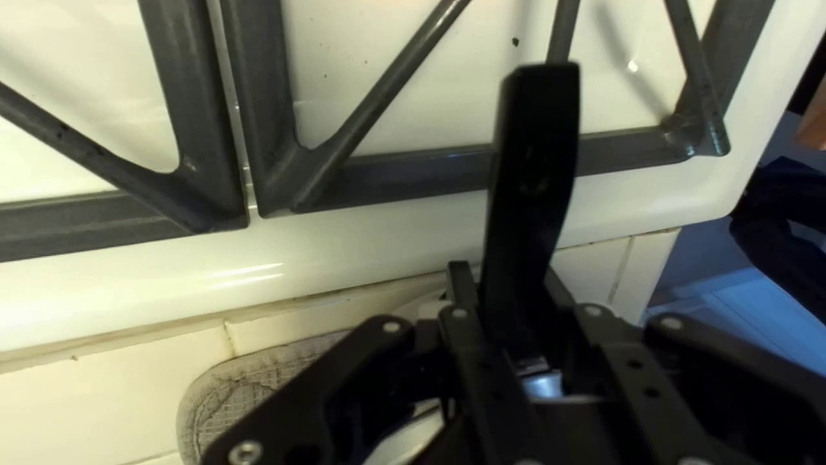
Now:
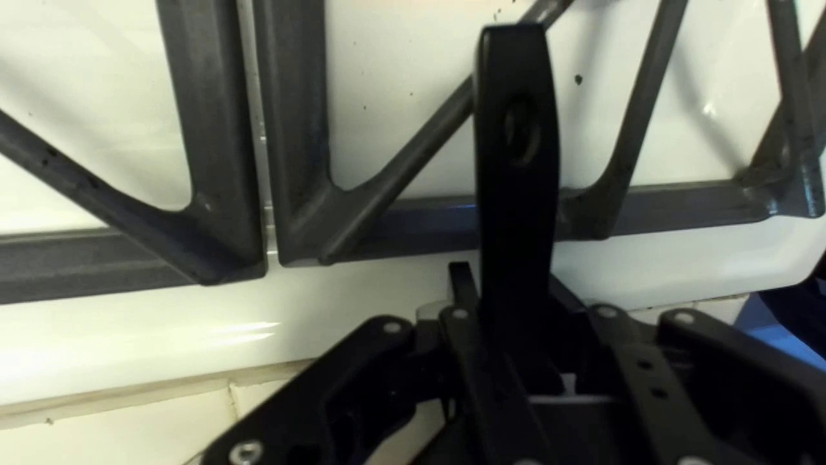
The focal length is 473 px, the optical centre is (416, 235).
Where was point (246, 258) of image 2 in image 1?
[230, 211]
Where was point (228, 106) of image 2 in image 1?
[204, 81]
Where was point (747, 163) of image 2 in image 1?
[671, 110]
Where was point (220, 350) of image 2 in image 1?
[215, 293]
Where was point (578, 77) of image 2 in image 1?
[515, 40]
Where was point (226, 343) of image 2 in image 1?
[219, 287]
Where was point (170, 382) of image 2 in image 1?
[174, 322]
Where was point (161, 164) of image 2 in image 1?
[150, 134]
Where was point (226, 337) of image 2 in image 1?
[219, 281]
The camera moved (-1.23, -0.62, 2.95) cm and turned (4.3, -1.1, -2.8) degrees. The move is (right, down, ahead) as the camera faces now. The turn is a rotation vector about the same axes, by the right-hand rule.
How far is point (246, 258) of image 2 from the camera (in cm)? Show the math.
Match in image 1: (230, 211)
Lens distortion: small
Without the rotation = (230, 211) rotated by (-4.3, 1.1, 2.8) degrees = (241, 238)
Disparity in y = 238 - 258 = -20 px
Pixels from centre = 238 - 235 = 3 px
Depth = (focal length * move down - pixels from centre * move ahead) / disparity = (473 * (-0.62) - 3 * 2.95) / (-20) = (-293.26 - 8.85) / (-20) = -302.11 / (-20) = 15.1 cm
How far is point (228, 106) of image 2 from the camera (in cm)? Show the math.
Match in image 1: (204, 81)
Lens distortion: small
Without the rotation = (204, 81) rotated by (-4.3, 1.1, 2.8) degrees = (226, 111)
Disparity in y = 111 - 106 = 5 px, too small to triangulate
Depth: about 13.2 cm
